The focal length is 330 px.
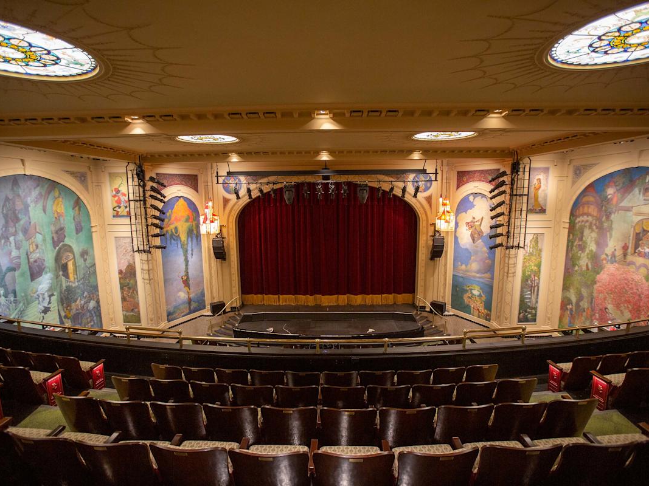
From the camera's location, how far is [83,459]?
8.88 feet

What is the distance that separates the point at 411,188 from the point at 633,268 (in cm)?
655

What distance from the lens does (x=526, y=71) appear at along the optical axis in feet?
13.1

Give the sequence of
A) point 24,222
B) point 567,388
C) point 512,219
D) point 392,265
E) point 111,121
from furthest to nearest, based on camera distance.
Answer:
point 392,265 → point 512,219 → point 24,222 → point 111,121 → point 567,388

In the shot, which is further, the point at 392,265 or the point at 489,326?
the point at 392,265

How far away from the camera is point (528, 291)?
10.6m

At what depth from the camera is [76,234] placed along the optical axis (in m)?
9.58

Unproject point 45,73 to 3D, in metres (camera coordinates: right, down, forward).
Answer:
(-3.29, -2.00, 3.84)

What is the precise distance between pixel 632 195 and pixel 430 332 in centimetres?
654

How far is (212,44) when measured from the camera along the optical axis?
122 inches

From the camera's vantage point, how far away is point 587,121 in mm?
6003

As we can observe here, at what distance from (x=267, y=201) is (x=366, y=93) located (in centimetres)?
932

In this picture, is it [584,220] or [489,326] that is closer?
[584,220]

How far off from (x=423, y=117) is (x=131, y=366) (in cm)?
650

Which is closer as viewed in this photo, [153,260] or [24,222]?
[24,222]

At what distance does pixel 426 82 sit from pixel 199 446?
491 cm

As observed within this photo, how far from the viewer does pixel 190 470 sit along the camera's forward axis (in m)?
2.57

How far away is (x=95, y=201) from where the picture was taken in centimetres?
1012

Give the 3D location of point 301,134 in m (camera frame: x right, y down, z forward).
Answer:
(-0.49, -2.29, 6.96)

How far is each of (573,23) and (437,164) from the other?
905 cm

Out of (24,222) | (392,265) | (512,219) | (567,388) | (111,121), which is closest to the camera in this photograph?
(567,388)

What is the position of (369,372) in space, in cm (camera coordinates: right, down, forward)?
(63, 181, 461)

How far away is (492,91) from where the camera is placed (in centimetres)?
468
